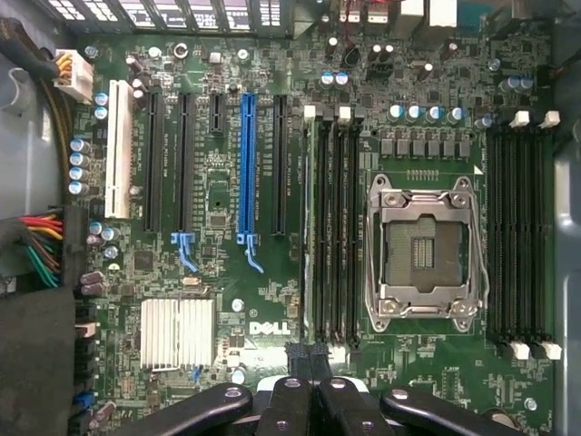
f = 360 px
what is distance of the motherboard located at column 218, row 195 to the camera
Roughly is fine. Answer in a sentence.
The distance from the camera to the motherboard located at column 218, row 195 comes out to 23cm.

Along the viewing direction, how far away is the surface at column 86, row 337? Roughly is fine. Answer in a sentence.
The surface at column 86, row 337 has a depth from the camera of 22cm.

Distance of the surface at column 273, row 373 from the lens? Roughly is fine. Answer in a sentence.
Along the camera's viewing axis, the surface at column 273, row 373 is 23cm out.

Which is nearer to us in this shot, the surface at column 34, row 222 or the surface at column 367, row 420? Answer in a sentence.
Of the surface at column 367, row 420 and the surface at column 34, row 222, the one nearer the lens is the surface at column 367, row 420.

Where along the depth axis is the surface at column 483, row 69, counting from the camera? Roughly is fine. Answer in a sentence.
Looking through the camera, the surface at column 483, row 69 is about 24cm away.

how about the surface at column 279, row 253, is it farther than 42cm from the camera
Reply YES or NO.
NO

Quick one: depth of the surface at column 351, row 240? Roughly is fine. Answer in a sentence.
The range from the camera to the surface at column 351, row 240 is 23cm.

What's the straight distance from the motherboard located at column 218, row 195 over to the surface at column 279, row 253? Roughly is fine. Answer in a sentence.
The distance separating the motherboard located at column 218, row 195 and the surface at column 279, row 253 is roughly 5cm.

